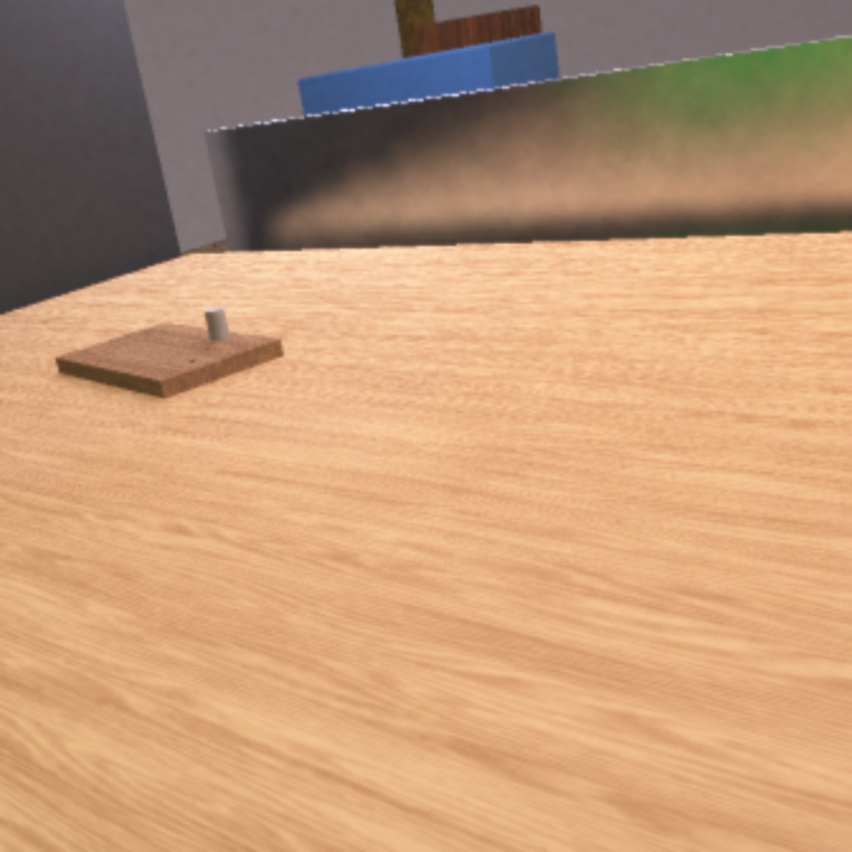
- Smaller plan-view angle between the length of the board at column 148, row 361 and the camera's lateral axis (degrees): 47
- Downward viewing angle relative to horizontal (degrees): 19
